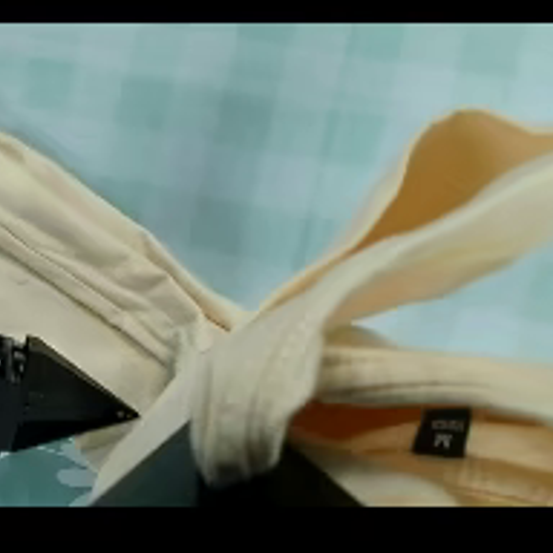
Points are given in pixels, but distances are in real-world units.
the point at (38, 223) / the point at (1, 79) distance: 14 centimetres.
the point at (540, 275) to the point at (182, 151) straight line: 27 centimetres.
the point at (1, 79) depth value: 52 centimetres.
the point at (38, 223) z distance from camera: 48 centimetres.
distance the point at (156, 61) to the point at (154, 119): 5 centimetres.
